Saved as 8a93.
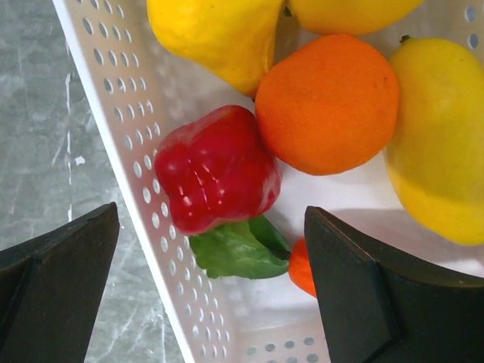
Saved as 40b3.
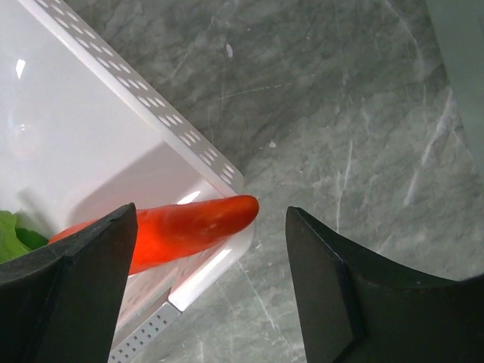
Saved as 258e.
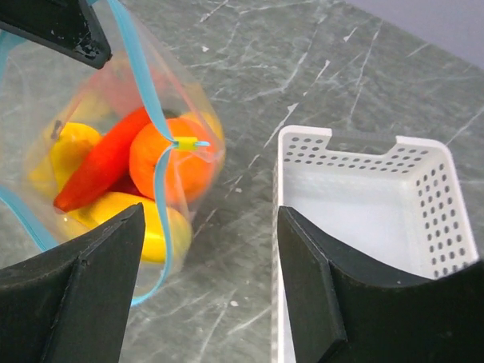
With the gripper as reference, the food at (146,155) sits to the left.
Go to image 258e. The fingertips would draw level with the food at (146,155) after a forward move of 0.107 meters.
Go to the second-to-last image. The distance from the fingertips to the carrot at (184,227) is 0.016 meters.
